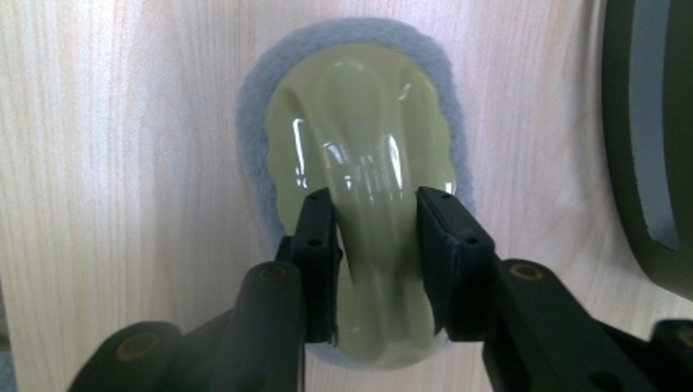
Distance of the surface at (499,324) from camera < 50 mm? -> No.
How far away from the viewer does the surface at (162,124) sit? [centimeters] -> 14.2 cm, roughly.
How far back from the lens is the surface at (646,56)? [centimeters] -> About 13.2 cm from the camera.
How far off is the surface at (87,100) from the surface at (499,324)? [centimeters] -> ~16.1 cm
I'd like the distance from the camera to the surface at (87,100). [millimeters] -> Maybe 138 mm.
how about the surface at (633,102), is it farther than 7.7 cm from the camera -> Yes.
